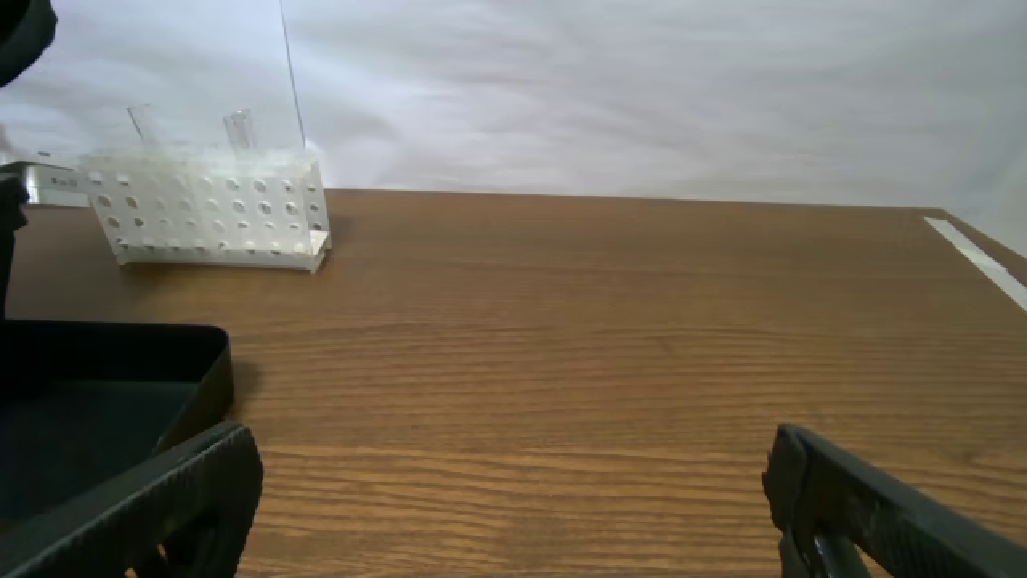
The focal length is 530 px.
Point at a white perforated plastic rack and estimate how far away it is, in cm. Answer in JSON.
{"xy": [194, 207], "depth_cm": 43.2}
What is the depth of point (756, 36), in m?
0.530
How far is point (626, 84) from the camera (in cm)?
55.8
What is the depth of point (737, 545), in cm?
26.5
